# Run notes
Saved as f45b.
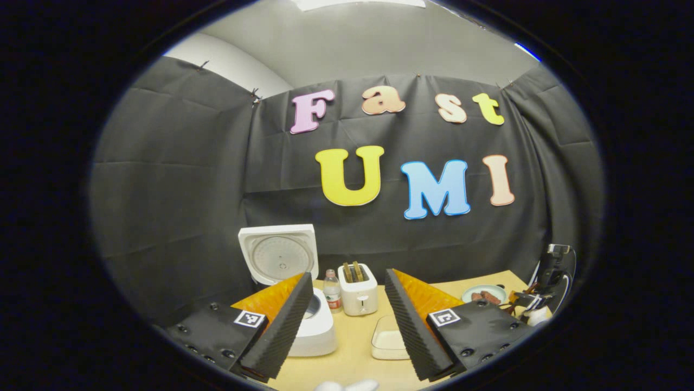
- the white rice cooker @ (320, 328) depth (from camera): 0.299 m
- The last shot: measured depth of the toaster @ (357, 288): 0.539 m
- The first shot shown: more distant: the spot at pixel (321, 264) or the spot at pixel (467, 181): the spot at pixel (321, 264)
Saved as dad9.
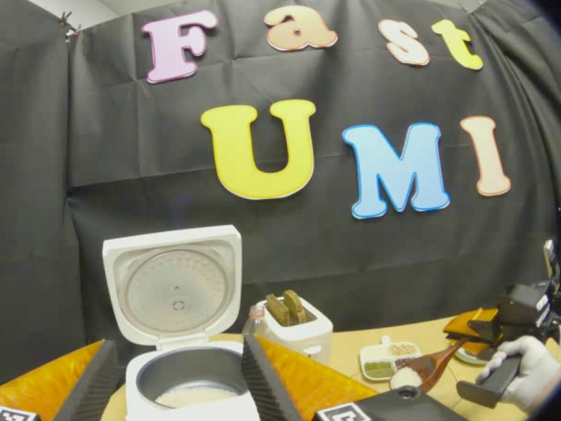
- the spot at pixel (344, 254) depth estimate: 0.920 m
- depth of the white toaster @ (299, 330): 0.606 m
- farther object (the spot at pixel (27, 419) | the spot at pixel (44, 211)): the spot at pixel (44, 211)
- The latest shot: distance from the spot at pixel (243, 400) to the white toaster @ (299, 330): 0.270 m
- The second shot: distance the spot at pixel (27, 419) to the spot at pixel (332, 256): 0.913 m
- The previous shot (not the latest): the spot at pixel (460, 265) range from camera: 0.692 m
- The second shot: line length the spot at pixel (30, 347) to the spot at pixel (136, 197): 0.668 m
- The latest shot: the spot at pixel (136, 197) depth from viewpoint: 0.872 m
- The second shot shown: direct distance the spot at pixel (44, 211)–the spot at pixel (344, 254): 0.979 m
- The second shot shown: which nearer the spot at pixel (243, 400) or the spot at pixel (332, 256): the spot at pixel (243, 400)
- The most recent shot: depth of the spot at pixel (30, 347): 0.558 m
